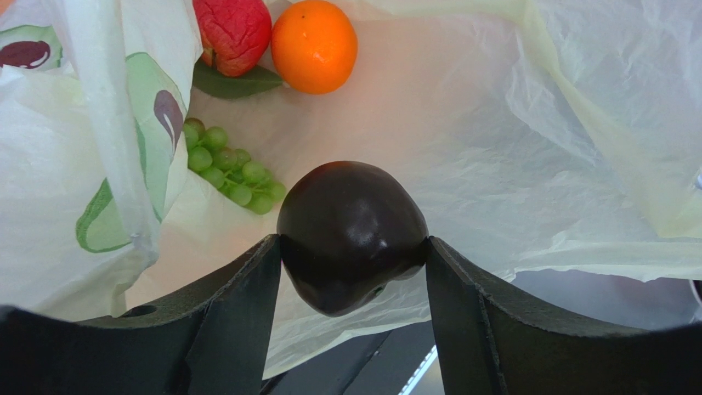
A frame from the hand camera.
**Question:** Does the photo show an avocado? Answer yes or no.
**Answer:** Yes.

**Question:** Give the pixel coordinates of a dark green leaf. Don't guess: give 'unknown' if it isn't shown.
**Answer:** (235, 83)

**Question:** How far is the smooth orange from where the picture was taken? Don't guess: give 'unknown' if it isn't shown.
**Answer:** I'd estimate 28.8 cm.

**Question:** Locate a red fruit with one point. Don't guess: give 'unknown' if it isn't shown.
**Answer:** (233, 31)

